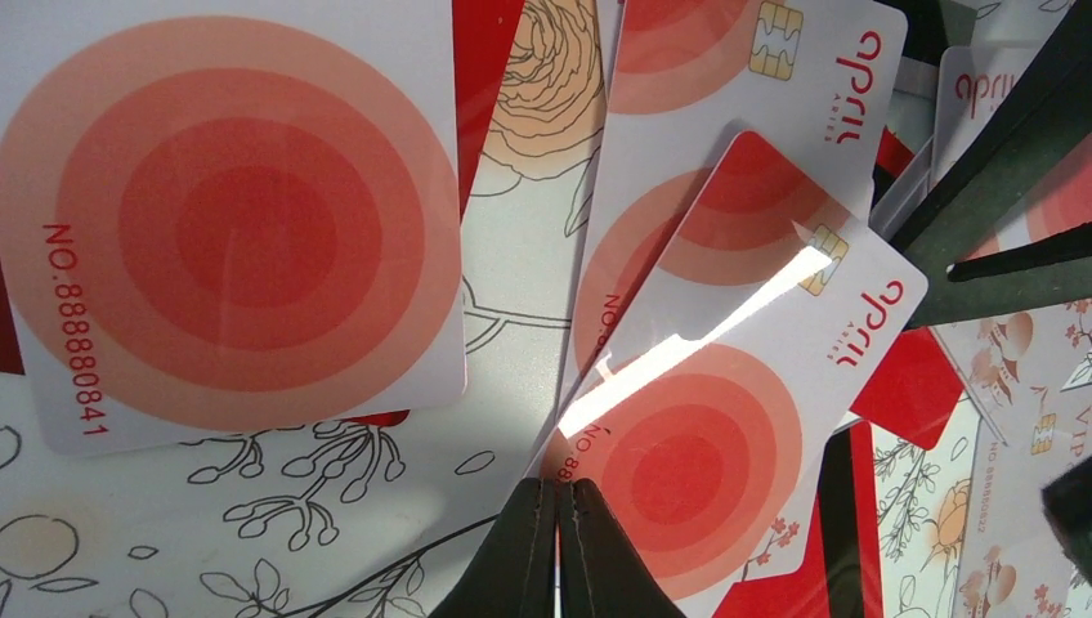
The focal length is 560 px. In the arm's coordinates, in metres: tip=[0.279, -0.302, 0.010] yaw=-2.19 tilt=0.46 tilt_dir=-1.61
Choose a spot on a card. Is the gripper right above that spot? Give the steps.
Card: at (779, 296)
Going straight down, the gripper lands at: (550, 498)
Offset right in the image ≈ 0.043 m
Offset up in the image ≈ 0.034 m
Image right, in the arm's axes = (cos(yaw), sin(yaw)) = (cos(-2.19), sin(-2.19)) = (-0.580, -0.814)
Image up, in the arm's axes = (-sin(yaw), cos(yaw)) = (0.814, -0.580)
Move = offset right × image right + offset up × image up = 0.043 × (-0.580, -0.814) + 0.034 × (0.814, -0.580) = (0.003, -0.055) m
Goal = tip + move = (0.279, -0.302) + (0.003, -0.055) = (0.282, -0.357) m
Distance to move = √(0.003² + (-0.055)²) = 0.055 m
Lined up (within 0.02 m)? 0.055 ≥ 0.02, so no
